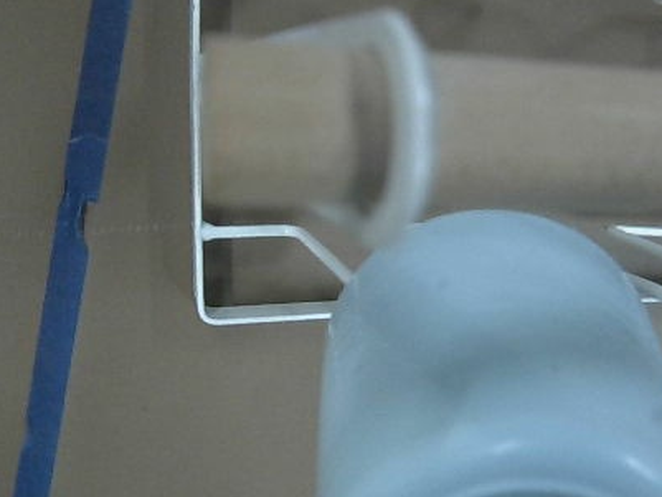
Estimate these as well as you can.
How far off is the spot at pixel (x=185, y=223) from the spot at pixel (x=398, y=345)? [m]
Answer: 0.129
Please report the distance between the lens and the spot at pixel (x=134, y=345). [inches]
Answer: 9.3
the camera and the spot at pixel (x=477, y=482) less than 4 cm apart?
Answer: No.
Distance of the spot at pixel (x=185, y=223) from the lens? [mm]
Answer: 231
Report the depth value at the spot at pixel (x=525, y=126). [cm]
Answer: 6.1
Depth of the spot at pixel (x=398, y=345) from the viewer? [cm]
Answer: 11.5
